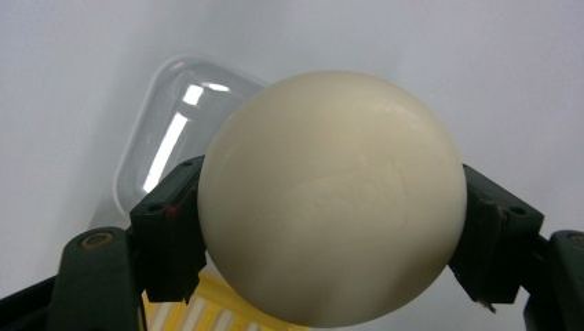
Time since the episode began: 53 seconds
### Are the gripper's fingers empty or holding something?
Holding something

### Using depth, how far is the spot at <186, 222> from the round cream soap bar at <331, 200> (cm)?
Estimated: 3.7 cm.

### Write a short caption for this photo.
A gripper holds up a smooth, rounded object above a pale surface.

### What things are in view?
A rounded cream object held between two dark gripper fingers, a clear plastic container and a yellow slatted item on a pale surface.

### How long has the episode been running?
The episode has been running for 53 seconds.

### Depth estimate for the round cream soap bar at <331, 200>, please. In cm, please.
About 6.8 cm.

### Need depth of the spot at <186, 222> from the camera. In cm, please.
Roughly 7.6 cm from the viewpoint.

